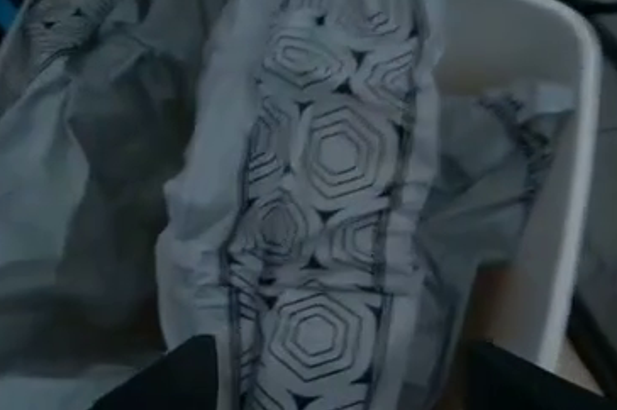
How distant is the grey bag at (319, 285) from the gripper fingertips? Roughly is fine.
about 2 cm

